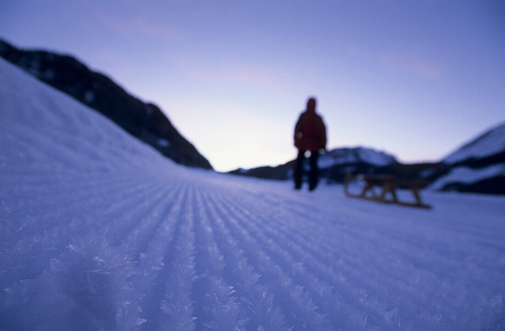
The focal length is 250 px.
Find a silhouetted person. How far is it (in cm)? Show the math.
Position in the image: (308, 142)
Edge pixels: (308, 188), (312, 98)
Span in the image = √((312 − 308)² + (188 − 98)²) = 90 px
True span ≈ 170.4 cm
Depth = focal length × true span ÷ span in the image = 250 × 170.4 ÷ 90 = 473.3 cm
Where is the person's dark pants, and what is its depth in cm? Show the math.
Position in the image: (300, 169)
Edge pixels: (304, 151), (308, 189)
Span in the image = √((308 − 304)² + (189 − 151)²) = 38 px
True span ≈ 73.7 cm
Depth = focal length × true span ÷ span in the image = 250 × 73.7 ÷ 38 = 484.9 cm
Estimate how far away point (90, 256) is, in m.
1.16
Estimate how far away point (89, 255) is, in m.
1.16
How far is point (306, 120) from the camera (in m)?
4.76
